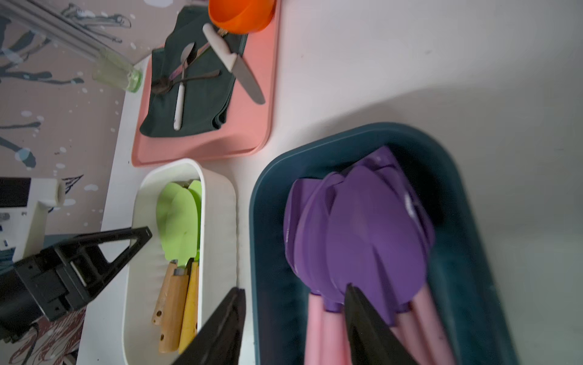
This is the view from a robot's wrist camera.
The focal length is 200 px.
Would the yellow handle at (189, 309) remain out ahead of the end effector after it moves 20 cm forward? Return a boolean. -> false
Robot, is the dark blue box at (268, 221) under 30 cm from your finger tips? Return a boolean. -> true
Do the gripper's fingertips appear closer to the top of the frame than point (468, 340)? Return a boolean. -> True.
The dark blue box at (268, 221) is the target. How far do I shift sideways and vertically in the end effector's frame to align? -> Left by 2.6 cm, then down by 4.4 cm.
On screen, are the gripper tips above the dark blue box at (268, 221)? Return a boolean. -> False.
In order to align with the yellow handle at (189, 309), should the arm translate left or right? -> Left.
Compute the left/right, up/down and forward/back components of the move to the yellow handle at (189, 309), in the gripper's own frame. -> Left by 13.7 cm, then down by 17.5 cm, then forward by 10.7 cm.
